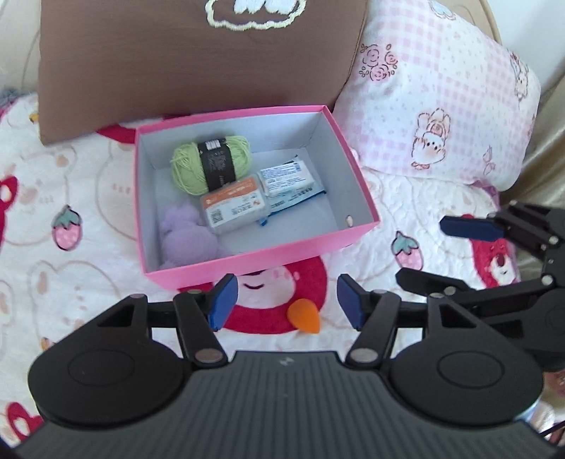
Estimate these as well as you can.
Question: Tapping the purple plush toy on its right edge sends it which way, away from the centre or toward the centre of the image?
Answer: Away from the centre

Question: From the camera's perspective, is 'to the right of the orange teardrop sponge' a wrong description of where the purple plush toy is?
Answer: Yes

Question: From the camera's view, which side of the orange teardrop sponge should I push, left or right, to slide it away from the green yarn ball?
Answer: Left

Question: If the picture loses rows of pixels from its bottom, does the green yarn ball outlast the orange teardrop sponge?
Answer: Yes

